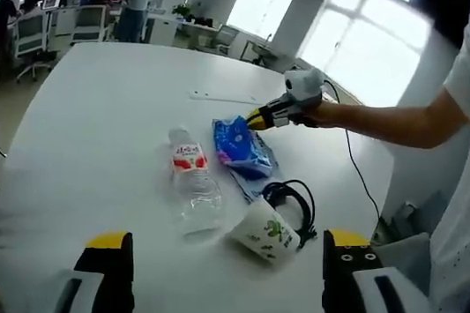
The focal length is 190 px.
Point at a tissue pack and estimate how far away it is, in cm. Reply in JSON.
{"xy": [242, 147], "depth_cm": 35.3}
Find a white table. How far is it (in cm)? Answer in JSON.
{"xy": [100, 128], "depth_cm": 28.9}
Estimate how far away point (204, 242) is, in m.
0.220
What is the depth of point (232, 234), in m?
0.211
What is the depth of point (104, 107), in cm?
33.4
